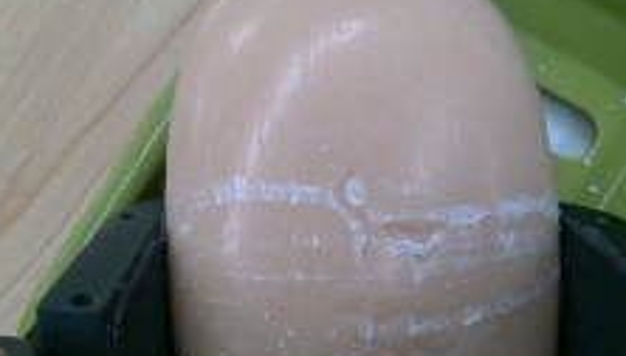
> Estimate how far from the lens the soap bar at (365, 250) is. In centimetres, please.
6.9
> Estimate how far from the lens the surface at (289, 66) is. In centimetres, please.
7.2
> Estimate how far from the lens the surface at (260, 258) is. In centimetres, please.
7.0
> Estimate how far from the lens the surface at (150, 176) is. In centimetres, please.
10.1
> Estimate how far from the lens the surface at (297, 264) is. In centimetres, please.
7.0
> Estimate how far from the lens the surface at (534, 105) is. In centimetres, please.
8.0
